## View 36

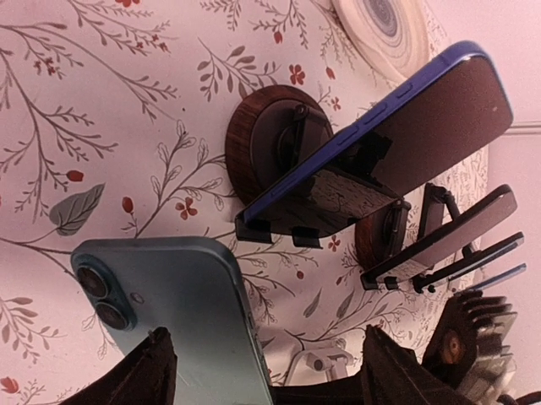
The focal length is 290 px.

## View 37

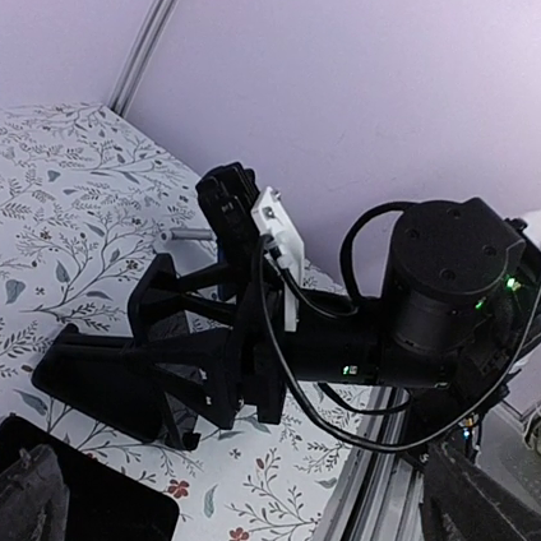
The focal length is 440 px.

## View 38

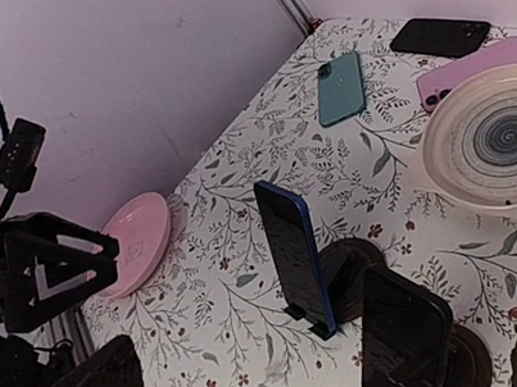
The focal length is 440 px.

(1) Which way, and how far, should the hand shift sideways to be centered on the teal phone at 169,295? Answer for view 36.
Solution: 3.3 cm to the left
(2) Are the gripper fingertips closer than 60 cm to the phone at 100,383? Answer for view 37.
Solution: yes
